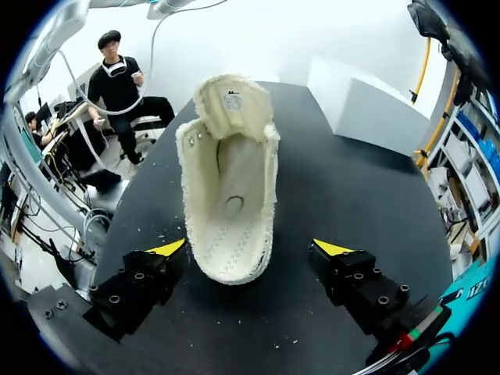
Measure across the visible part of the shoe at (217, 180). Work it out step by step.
Physical size ≈ 8.3 cm
Edges: (182, 185), (276, 174)
Size in the image = √((276 - 182)² + (185 - 174)²) = 95 px
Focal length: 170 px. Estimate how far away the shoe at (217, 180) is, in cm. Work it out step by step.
Distance = focal length × physical size / size in the image = 170 × 8.3 / 95 = 14.9 cm
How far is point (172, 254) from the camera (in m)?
0.084
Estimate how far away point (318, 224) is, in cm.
19.5
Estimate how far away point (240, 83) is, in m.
0.144
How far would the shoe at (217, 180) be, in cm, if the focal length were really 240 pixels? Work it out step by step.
Distance = focal length × physical size / size in the image = 240 × 8.3 / 95 = 21.0 cm
